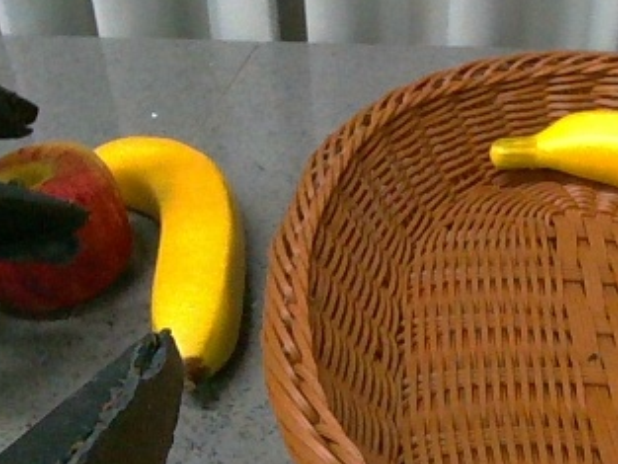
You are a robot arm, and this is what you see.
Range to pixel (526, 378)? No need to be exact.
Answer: Roughly 294mm from the viewpoint.
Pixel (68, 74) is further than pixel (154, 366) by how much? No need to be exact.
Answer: About 493mm.
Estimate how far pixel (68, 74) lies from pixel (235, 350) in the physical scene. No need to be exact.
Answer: roughly 336mm
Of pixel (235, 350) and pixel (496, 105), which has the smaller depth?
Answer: It's pixel (235, 350).
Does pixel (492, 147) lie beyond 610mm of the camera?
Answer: no
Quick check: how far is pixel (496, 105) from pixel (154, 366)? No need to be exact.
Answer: I'd say 334mm.
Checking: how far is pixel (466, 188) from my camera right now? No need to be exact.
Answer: 396mm.
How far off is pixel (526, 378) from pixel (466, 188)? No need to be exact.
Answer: Around 128mm.
